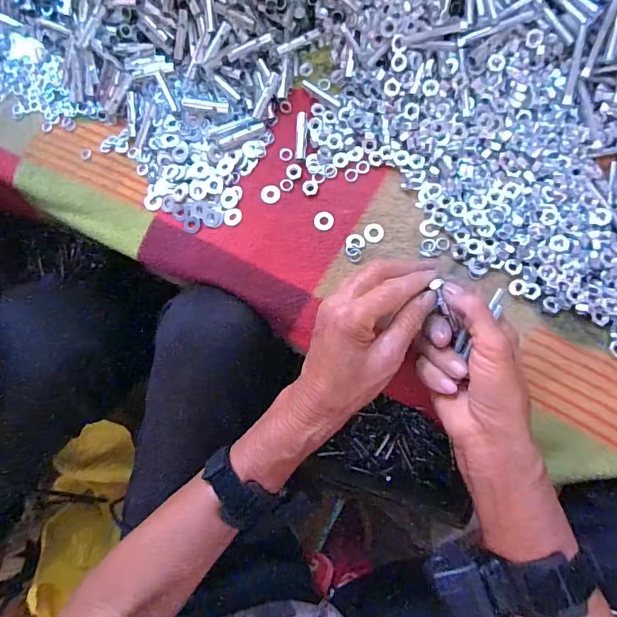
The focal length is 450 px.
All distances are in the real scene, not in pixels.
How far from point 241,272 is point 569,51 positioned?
32.5 cm

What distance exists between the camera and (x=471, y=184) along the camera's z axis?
1.259 feet

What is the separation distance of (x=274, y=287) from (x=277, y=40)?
0.772 feet

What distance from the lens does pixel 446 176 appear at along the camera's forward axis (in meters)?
0.388

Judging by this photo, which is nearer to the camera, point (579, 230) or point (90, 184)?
point (579, 230)

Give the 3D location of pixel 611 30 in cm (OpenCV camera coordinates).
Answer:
(23.1, -21.3, 35.1)

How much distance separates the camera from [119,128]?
1.493 feet

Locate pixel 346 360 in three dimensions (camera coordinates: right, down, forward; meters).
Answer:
(0.025, 0.035, 0.302)

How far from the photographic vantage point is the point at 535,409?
36.4cm

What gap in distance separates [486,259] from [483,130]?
0.353 feet

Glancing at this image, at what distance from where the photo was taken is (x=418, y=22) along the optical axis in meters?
0.369

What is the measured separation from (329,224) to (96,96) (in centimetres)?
28.0

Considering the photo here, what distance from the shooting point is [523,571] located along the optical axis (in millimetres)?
289

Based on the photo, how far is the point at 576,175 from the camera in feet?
1.226

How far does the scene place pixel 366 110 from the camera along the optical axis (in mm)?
402

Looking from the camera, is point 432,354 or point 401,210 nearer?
point 432,354

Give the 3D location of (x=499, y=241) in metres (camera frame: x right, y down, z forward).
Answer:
(0.157, -0.056, 0.377)

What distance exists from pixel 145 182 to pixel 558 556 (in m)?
0.447

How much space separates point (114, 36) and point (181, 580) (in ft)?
1.579

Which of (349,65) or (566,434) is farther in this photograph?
(349,65)

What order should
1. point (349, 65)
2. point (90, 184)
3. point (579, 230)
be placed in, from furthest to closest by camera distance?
point (90, 184) → point (349, 65) → point (579, 230)

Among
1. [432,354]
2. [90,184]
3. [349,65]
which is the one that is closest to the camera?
[432,354]

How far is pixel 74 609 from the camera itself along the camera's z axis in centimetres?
30.4
